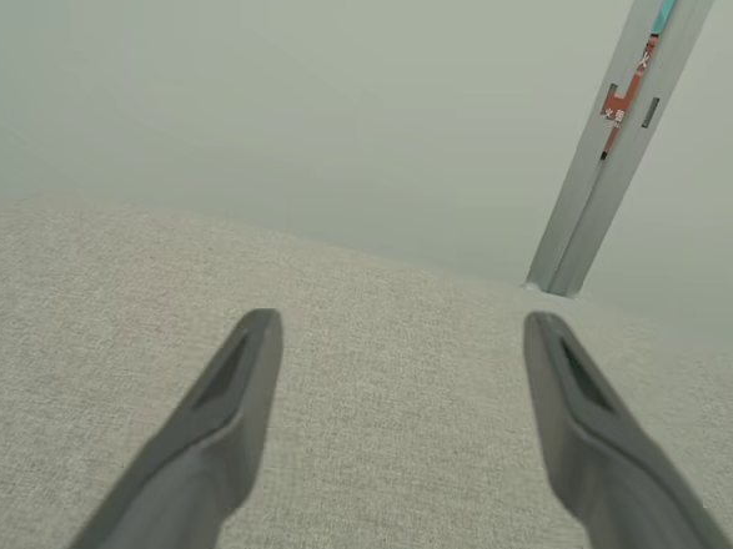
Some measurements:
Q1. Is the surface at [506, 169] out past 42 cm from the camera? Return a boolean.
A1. true

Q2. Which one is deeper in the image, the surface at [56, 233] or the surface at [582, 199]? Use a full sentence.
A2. Ranking the surface at [582, 199] and the surface at [56, 233] by depth, the farther comes out as the surface at [582, 199].

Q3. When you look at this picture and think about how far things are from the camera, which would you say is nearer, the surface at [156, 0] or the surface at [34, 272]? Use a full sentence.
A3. Between the surface at [156, 0] and the surface at [34, 272], the one closer to the camera is the surface at [34, 272].

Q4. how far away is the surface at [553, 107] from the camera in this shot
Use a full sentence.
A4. Relative to the camera, the surface at [553, 107] sits at a depth of 70.1 cm.

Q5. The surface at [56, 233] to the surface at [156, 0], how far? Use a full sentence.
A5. distance from the surface at [56, 233] to the surface at [156, 0] is roughly 40.0 cm

